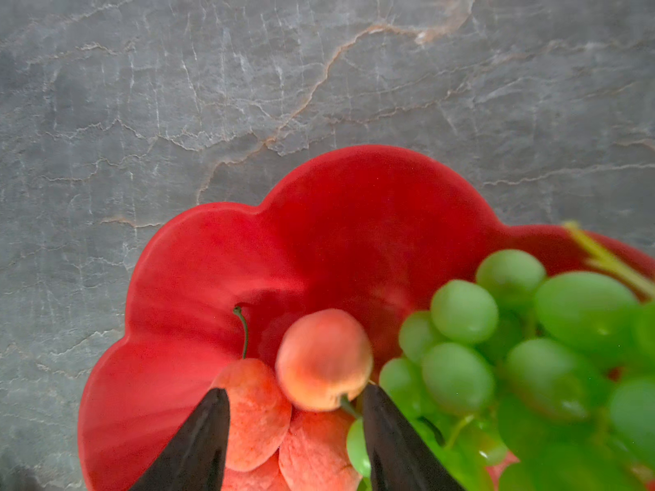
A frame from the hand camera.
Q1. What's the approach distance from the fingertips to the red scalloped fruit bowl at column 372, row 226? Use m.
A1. 0.050

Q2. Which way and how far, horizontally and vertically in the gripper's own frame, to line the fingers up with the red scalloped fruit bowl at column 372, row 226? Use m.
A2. right 0.033, up 0.040

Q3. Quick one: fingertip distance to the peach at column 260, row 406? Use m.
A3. 0.029

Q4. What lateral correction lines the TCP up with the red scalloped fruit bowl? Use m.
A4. right 0.033

